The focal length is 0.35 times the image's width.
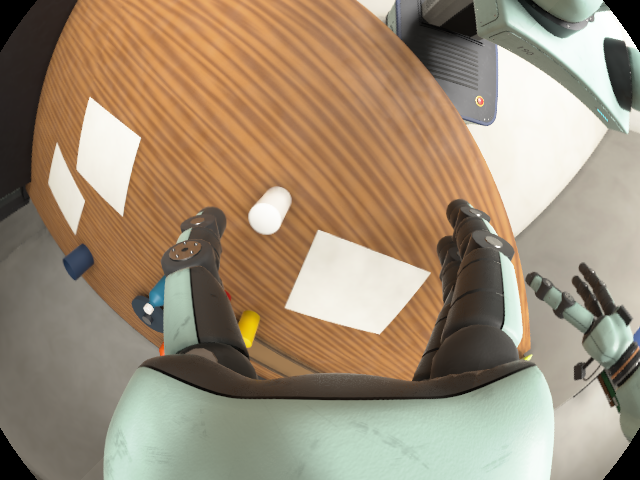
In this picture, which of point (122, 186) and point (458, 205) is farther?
point (122, 186)

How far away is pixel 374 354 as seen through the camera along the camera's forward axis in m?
0.64

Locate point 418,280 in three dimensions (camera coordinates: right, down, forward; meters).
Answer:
(0.230, 0.094, 0.481)

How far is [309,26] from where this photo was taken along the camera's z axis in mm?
250

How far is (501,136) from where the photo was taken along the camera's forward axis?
892 mm

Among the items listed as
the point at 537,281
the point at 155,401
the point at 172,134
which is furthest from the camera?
the point at 172,134

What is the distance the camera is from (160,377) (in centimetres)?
2.9

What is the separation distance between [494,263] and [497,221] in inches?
18.89

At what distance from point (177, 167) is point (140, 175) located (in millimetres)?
125

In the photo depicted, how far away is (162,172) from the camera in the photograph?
38.7cm

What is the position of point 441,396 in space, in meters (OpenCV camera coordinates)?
(0.021, 0.027, 0.028)

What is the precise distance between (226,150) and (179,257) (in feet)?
1.14

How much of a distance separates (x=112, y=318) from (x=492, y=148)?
13.822 feet

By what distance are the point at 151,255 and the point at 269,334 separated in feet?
1.36

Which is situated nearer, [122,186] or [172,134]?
[172,134]

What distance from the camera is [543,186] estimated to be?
0.98 meters

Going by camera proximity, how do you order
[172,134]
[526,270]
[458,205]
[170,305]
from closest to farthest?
[170,305] → [458,205] → [172,134] → [526,270]

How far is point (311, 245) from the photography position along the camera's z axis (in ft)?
1.48

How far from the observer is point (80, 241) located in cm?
51.1

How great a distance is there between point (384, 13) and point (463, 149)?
99.2 cm

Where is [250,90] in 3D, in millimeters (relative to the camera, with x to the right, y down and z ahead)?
(-119, -256, 311)

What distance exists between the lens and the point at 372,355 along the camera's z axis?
2.117 ft

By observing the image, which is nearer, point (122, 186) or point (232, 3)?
point (232, 3)
